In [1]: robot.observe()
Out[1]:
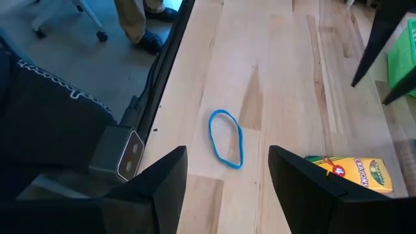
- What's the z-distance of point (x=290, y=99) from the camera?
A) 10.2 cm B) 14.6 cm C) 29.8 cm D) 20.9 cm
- C) 29.8 cm
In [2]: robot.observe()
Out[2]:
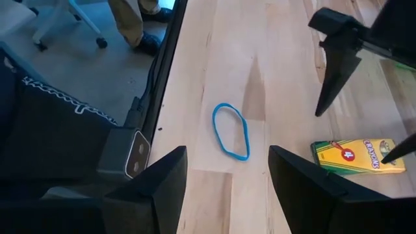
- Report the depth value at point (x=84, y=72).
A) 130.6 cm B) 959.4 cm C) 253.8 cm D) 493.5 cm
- A) 130.6 cm
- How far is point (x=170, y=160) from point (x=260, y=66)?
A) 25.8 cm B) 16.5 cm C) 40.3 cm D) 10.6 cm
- A) 25.8 cm
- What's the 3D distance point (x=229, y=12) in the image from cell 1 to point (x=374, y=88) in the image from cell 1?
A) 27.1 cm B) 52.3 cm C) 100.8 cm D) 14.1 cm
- A) 27.1 cm
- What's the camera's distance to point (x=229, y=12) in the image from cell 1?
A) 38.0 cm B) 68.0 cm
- A) 38.0 cm
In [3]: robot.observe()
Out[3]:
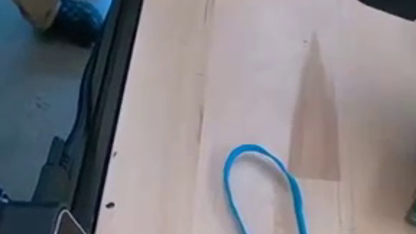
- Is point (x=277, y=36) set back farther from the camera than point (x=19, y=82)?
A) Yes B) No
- B) No
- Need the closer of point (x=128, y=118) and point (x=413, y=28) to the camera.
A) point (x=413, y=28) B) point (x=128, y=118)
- B) point (x=128, y=118)
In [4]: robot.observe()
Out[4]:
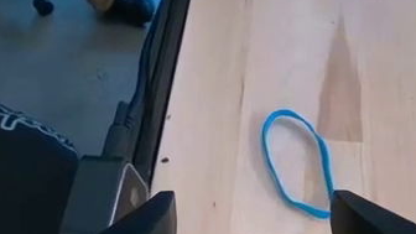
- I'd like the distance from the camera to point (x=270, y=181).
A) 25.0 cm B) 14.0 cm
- A) 25.0 cm
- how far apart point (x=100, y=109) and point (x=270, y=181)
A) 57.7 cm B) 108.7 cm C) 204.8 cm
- B) 108.7 cm
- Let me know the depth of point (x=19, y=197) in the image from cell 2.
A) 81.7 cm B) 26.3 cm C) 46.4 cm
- B) 26.3 cm
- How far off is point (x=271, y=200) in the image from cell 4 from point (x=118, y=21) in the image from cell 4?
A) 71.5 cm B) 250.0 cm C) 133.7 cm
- C) 133.7 cm
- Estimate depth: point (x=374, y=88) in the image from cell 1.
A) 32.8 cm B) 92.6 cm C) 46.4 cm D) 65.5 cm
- A) 32.8 cm
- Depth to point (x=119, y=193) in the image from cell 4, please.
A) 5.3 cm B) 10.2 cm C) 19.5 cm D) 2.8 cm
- C) 19.5 cm
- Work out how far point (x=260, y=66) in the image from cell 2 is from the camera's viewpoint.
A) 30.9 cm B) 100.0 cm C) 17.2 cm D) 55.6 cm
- A) 30.9 cm
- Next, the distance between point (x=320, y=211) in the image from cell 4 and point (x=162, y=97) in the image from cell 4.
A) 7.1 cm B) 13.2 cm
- B) 13.2 cm
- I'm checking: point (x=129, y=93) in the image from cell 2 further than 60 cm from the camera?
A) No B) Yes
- B) Yes
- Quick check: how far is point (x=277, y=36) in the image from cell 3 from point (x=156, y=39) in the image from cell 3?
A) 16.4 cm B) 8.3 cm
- B) 8.3 cm
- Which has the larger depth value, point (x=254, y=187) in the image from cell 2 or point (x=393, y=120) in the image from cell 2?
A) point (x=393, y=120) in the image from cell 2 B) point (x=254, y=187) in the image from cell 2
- A) point (x=393, y=120) in the image from cell 2
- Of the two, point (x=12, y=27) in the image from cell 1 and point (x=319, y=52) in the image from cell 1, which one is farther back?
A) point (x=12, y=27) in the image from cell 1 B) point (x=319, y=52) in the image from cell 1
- A) point (x=12, y=27) in the image from cell 1
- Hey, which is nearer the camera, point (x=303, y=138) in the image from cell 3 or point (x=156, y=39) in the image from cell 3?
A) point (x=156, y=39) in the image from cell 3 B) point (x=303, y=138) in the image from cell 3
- B) point (x=303, y=138) in the image from cell 3
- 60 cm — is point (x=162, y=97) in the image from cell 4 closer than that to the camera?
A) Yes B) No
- A) Yes
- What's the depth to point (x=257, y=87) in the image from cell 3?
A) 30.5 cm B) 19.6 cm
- A) 30.5 cm
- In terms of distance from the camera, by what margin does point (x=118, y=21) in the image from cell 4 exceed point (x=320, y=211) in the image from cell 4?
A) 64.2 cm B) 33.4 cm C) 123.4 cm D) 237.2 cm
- C) 123.4 cm
